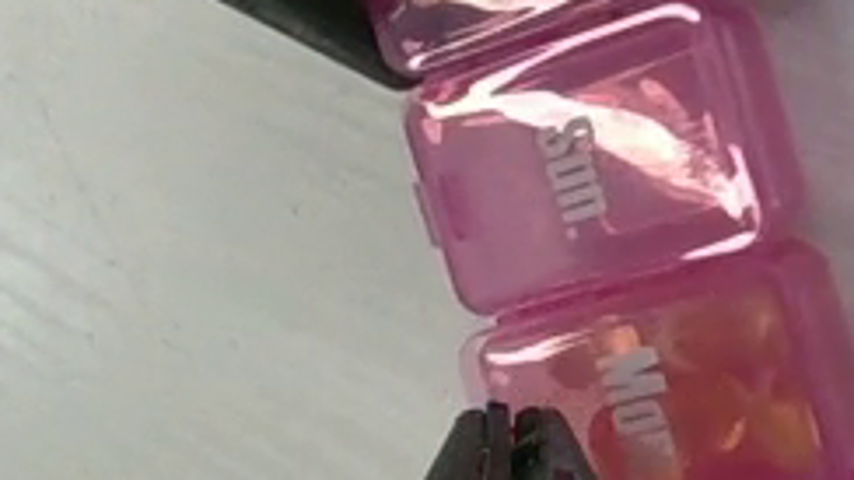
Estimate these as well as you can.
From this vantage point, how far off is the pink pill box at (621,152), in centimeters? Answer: Roughly 14.7 centimeters.
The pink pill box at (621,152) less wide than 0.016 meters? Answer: no
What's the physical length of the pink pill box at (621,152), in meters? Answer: It measures roughly 0.041 meters.
